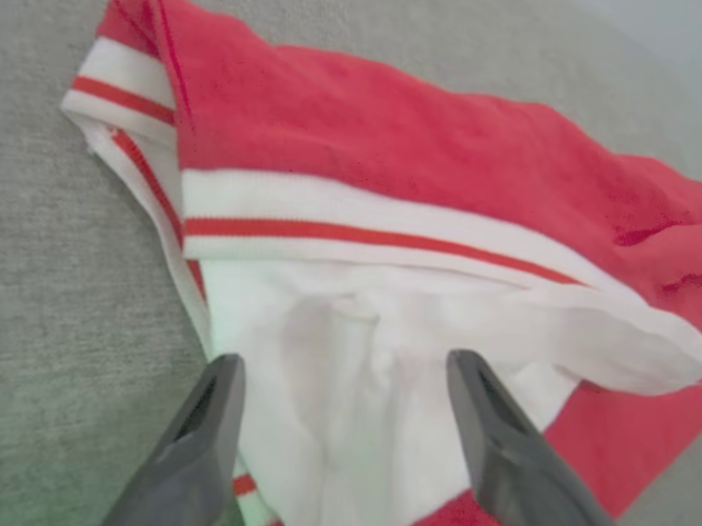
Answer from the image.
What's the camera depth reading for the spot at pixel column 335, row 447 in mm? Roughly is fine. Answer in a sentence. Answer: Measured from the camera, the spot at pixel column 335, row 447 is 117 mm away.
What's the camera depth reading for the spot at pixel column 428, row 298 in mm? Roughly is fine. Answer in a sentence. Answer: Measured from the camera, the spot at pixel column 428, row 298 is 143 mm away.
What's the camera depth reading for the spot at pixel column 340, row 17 in mm? Roughly is fine. Answer in a sentence. Answer: Measured from the camera, the spot at pixel column 340, row 17 is 214 mm away.
What's the camera depth reading for the spot at pixel column 284, row 9 in mm? Roughly is fine. Answer in a sentence. Answer: Measured from the camera, the spot at pixel column 284, row 9 is 196 mm away.
What's the camera depth reading for the spot at pixel column 28, row 450 in mm? Roughly is fine. Answer in a sentence. Answer: Measured from the camera, the spot at pixel column 28, row 450 is 96 mm away.
